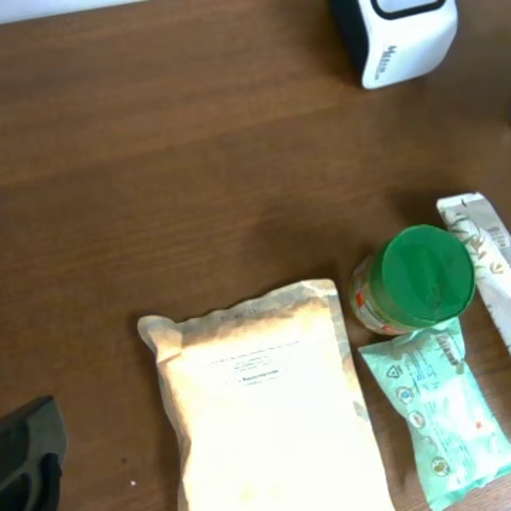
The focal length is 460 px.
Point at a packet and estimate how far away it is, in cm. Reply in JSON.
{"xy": [260, 385], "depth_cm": 32.5}
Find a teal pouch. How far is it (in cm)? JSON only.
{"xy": [466, 456], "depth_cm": 32.1}
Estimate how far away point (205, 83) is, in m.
0.408
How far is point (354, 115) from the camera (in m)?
0.422
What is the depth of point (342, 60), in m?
0.437
